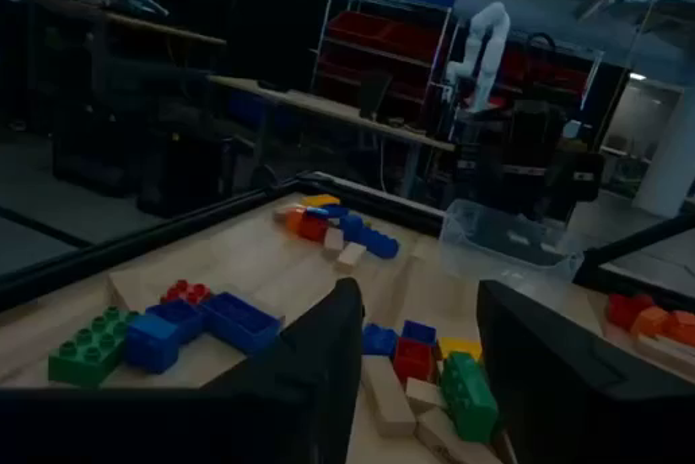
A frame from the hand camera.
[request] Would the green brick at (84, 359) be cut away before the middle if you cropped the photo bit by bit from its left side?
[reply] yes
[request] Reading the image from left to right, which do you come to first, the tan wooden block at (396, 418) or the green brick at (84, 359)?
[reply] the green brick
